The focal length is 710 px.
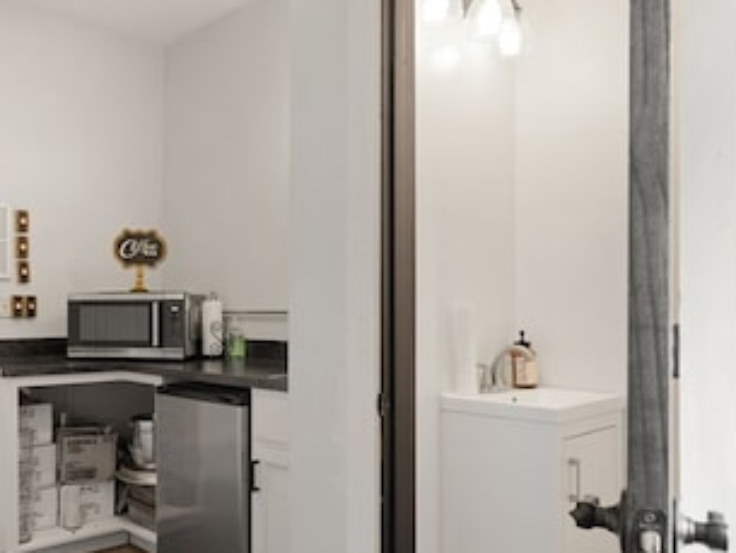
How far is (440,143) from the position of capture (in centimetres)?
228

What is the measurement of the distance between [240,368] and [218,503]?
0.63 m

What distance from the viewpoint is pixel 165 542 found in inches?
112

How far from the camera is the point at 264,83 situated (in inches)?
137

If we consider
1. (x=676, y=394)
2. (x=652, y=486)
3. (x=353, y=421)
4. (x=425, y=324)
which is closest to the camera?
(x=652, y=486)

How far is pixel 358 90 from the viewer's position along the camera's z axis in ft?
5.57

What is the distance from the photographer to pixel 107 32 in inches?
149

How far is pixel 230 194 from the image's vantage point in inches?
142

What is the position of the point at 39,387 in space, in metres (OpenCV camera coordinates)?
(-1.66, 0.56, 3.31)

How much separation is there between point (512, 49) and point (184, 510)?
2.07 metres

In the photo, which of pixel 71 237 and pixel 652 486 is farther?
pixel 71 237

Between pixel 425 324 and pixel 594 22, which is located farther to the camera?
pixel 594 22

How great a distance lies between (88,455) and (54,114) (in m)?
1.79

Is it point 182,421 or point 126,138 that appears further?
point 126,138

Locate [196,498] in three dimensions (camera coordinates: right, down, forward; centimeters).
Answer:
(-69, 89, 269)

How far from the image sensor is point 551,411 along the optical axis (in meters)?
1.99

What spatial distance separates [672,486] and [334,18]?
1373 millimetres

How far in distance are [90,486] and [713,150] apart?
9.82 ft

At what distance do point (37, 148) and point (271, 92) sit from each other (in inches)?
49.6

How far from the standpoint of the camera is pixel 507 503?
6.75 ft

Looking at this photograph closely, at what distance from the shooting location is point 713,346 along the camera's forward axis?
938 mm

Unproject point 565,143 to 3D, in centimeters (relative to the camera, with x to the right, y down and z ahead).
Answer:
(63, -44, 256)

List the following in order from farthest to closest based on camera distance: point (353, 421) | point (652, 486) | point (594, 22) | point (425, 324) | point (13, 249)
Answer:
point (13, 249) > point (594, 22) > point (425, 324) > point (353, 421) > point (652, 486)
